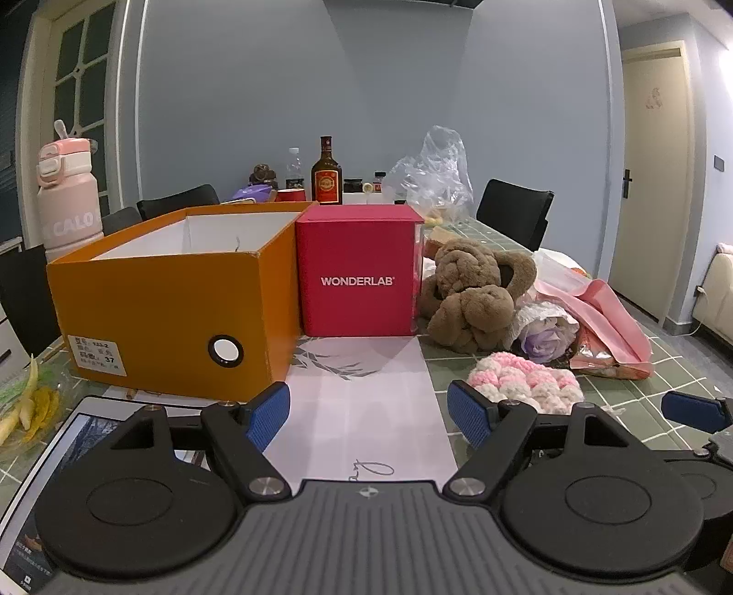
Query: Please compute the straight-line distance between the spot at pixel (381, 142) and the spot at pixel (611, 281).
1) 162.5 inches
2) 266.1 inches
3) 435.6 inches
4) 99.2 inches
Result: 4)
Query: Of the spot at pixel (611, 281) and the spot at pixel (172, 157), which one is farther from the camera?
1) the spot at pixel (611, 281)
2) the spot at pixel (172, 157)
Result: 1)
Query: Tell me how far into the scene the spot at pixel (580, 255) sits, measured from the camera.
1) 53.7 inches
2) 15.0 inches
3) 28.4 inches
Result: 1)
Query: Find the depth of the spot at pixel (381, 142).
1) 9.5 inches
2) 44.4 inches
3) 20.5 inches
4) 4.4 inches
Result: 2)
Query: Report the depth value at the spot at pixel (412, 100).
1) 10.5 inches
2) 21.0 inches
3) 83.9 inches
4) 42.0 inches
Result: 4)
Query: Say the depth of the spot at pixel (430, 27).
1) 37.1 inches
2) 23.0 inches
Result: 1)
